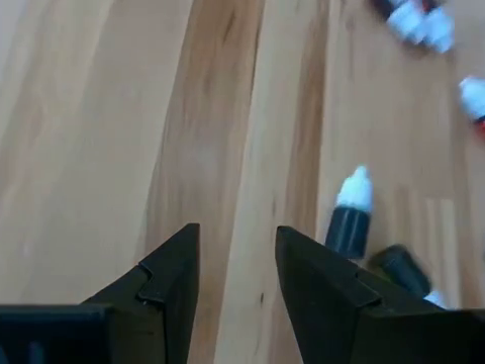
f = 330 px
the white cap at 355,191 approach-axis distance ahead of gripper ... 6.2 centimeters
the white cap at 355,191 offset left or right of the gripper ... 6.3 centimeters to the right
